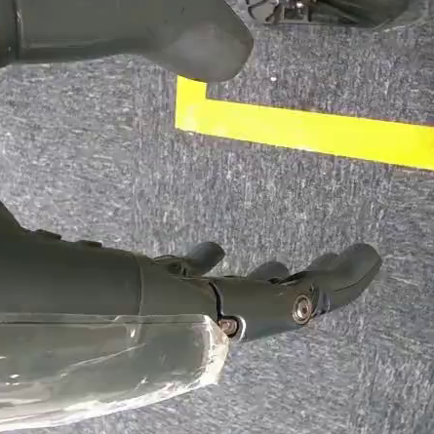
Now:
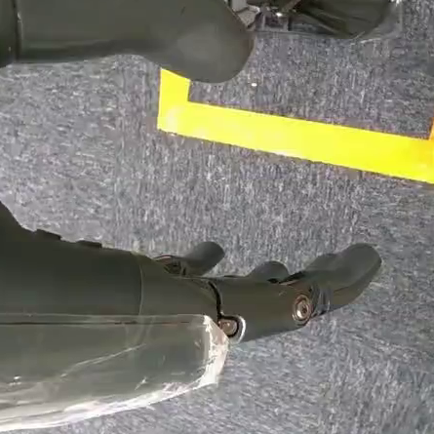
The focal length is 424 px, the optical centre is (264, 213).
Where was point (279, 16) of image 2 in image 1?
[299, 6]
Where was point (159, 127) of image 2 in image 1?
[177, 126]
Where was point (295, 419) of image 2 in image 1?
[322, 422]
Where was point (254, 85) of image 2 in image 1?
[273, 79]
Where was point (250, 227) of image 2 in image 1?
[272, 226]
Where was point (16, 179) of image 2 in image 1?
[33, 184]
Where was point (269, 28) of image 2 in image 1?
[288, 20]
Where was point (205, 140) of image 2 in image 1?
[224, 138]
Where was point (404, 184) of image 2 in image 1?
[433, 177]
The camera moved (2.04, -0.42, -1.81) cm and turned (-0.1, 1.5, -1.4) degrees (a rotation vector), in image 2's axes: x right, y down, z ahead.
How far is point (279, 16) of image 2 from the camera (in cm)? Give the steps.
Match in image 1: (299, 6)
Lens distortion: small
With the camera's turn undone = (299, 6) rotated by (0.1, -1.5, 1.4) degrees = (293, 6)
Parallax in x = 293 - 279 = 14 px
Pixels from centre = 293 - 264 = 29 px
Depth = (focal length * move right - pixels from centre * move ahead) / parallax = (424 * 2.04 - 29 * (-1.81)) / 14 = (864.96 - (-52.49)) / 14 = 917.45 / 14 = 65.5 cm
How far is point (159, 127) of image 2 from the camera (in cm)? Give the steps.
Match in image 1: (177, 126)
Lens distortion: small
With the camera's turn undone = (177, 126) rotated by (0.1, -1.5, 1.4) degrees = (168, 122)
Parallax in x = 168 - 159 = 9 px, too small to triangulate
Depth by eye ≈ 83.3 cm
